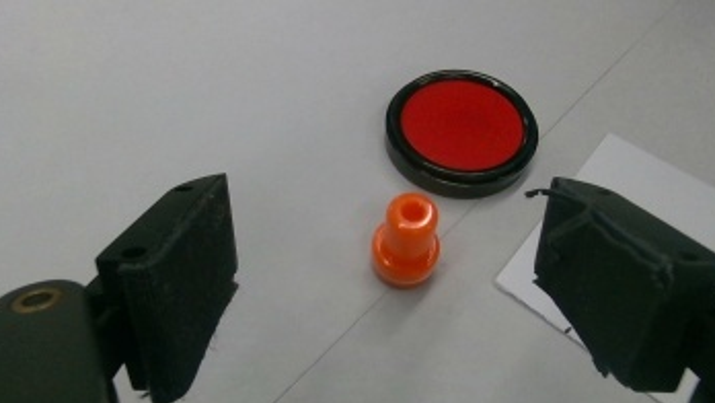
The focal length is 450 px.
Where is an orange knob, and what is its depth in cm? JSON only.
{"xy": [403, 239], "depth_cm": 15.4}
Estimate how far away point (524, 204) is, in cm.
19.5
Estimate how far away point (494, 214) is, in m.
0.193
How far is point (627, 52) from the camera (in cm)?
24.4
